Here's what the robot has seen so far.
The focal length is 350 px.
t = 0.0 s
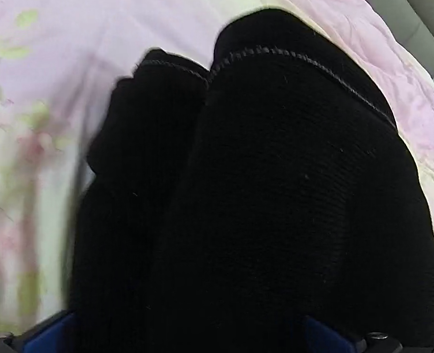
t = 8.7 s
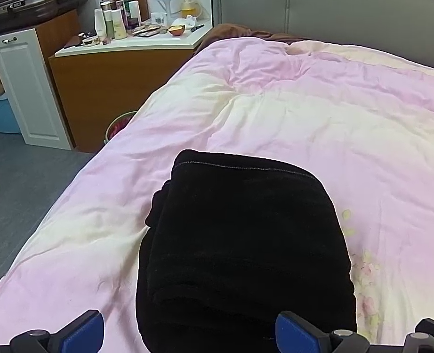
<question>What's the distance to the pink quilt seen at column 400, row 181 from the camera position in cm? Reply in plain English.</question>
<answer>Its depth is about 59.5cm.</answer>
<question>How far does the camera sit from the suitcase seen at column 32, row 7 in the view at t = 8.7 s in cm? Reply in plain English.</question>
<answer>The depth is 144.8cm.</answer>
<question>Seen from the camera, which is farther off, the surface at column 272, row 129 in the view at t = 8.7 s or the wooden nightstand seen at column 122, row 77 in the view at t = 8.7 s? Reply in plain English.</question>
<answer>Farther: the wooden nightstand seen at column 122, row 77 in the view at t = 8.7 s</answer>
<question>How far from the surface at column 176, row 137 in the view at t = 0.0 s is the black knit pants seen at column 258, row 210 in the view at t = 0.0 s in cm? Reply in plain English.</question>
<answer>About 7.4cm, straight-line.</answer>
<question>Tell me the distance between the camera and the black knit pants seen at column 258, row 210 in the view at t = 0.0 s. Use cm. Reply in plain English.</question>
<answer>Approximately 13.7cm.</answer>
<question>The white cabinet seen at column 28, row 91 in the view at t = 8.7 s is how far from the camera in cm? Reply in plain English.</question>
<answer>175.7cm from the camera.</answer>
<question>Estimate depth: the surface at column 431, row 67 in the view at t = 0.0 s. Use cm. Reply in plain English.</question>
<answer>Depth: 125.8cm.</answer>
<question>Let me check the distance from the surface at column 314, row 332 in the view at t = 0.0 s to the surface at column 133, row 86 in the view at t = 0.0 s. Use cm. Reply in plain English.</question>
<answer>approx 16.7cm</answer>
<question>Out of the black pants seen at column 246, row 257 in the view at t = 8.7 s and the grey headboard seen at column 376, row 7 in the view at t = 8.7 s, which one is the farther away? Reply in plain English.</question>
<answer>The grey headboard is the more distant one.</answer>
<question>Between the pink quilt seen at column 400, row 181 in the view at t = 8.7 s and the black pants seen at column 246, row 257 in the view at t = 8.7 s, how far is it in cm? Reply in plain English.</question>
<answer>approx 40.1cm</answer>
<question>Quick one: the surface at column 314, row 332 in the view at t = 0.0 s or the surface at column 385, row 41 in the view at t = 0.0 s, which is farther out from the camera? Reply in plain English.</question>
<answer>The surface at column 385, row 41 in the view at t = 0.0 s, by depth.</answer>
